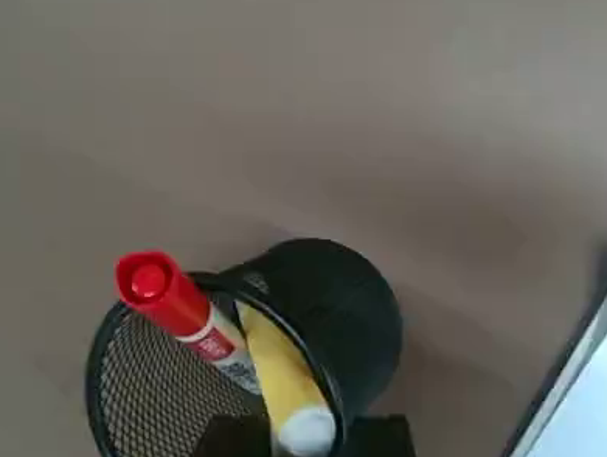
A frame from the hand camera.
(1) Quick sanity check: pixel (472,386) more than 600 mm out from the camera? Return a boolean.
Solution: False
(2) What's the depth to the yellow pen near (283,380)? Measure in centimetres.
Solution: About 16.9 cm
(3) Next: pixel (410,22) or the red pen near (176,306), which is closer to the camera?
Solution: The red pen near (176,306)
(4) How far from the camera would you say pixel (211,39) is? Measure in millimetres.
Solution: About 275 mm
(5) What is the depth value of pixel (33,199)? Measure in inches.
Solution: About 12.7 in
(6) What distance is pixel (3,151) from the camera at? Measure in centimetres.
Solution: About 32.6 cm
